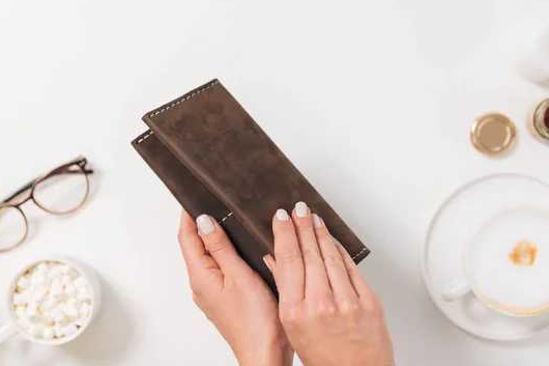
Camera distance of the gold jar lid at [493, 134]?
Looks like 70.3 cm.
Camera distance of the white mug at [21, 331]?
Looks like 68.3 cm.
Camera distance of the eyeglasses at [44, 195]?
Looks like 72.7 cm.
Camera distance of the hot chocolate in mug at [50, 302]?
Looks like 68.4 cm.
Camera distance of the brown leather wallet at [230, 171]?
Looks like 60.2 cm.
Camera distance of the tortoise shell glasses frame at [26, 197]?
Looks like 72.3 cm.
